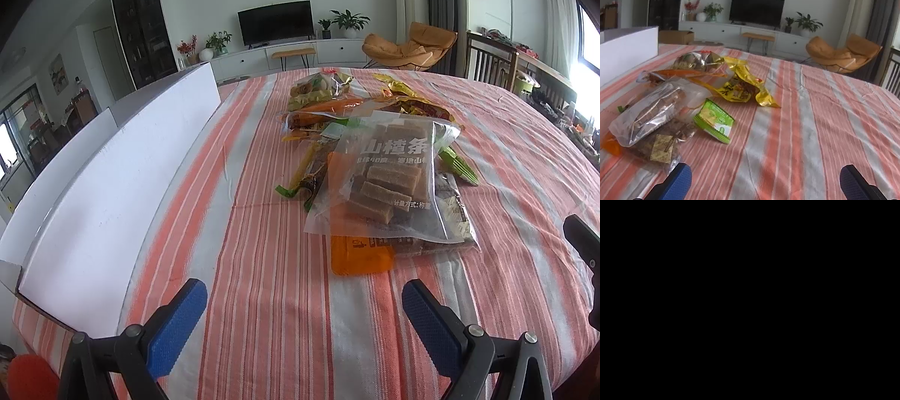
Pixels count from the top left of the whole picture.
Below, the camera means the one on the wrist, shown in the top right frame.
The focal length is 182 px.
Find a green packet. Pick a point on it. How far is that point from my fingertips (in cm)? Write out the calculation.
Where the fingertips would meet: pixel (765, 164), depth ≈ 12.9 cm
Green packet: pixel (715, 120), depth ≈ 23.8 cm
Forward = object depth − fingertip depth = 23.8 − 12.9 = 10.9 cm
Right of the fingertips ≈ -6.6 cm
Down from the fingertips ≈ -2.8 cm
Straight-line distance = √(forward² + right² + down²) = √(10.9² + (-6.6)² + (-2.8)²) = 13.0 cm
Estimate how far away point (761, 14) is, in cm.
262.9
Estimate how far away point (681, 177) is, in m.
0.09
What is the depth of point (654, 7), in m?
2.57
